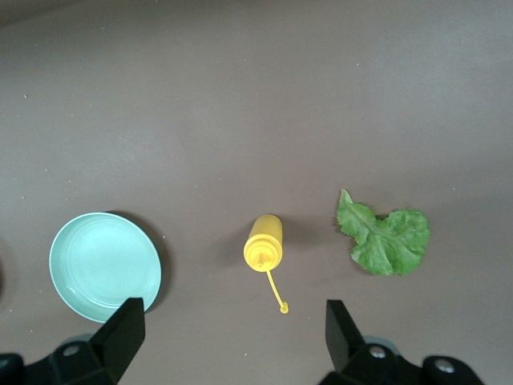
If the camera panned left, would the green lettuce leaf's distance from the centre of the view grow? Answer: yes
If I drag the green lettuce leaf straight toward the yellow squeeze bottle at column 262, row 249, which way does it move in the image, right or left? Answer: left
